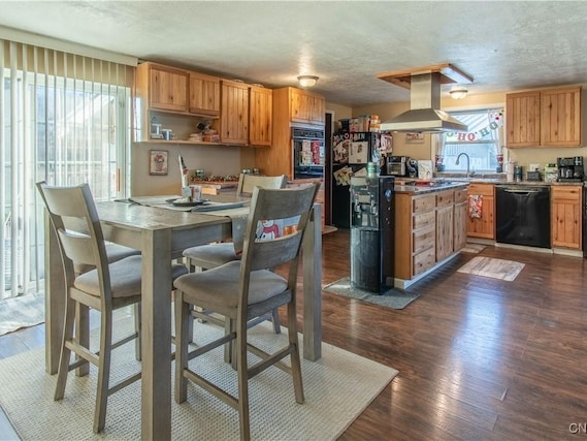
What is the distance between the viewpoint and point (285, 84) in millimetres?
5671

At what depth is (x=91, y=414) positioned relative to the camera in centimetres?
183

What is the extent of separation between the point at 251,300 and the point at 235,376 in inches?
27.8

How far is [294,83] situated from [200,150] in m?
1.59

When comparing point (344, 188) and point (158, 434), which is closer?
point (158, 434)

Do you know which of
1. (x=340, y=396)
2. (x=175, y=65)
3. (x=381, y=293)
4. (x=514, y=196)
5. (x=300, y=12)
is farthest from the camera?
(x=514, y=196)

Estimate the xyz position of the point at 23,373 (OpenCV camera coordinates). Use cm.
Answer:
(-147, 83, 218)

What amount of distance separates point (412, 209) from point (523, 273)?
5.55 ft

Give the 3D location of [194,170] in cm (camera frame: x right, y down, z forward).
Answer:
(-126, -63, 515)

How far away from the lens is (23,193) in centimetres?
351

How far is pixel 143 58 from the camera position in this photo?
4287 millimetres

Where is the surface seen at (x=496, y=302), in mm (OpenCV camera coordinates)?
(1715, 688, 3510)

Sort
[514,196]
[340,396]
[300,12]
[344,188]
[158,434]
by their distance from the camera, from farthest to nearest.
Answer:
1. [344,188]
2. [514,196]
3. [300,12]
4. [340,396]
5. [158,434]

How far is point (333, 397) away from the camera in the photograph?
6.66 ft

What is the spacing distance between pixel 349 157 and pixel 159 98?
3.81m

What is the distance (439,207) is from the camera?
441 cm

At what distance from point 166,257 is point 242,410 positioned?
0.68 m

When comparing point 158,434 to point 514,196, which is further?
point 514,196

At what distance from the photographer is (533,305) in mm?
3434

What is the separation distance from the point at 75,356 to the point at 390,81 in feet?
15.1

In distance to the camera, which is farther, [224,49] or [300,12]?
[224,49]

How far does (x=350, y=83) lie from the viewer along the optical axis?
5.63 meters

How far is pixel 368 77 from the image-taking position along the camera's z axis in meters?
5.30
